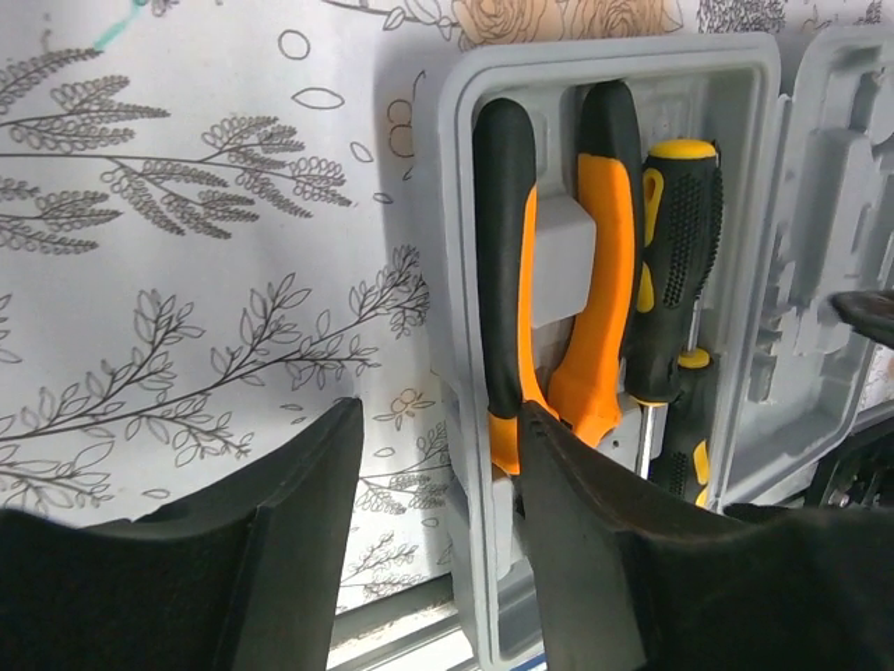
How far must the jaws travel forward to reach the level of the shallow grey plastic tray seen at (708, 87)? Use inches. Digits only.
3.2
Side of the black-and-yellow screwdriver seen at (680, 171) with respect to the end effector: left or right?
right
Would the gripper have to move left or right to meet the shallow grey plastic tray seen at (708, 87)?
right
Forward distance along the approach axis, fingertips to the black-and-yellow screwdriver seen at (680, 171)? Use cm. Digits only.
4.9
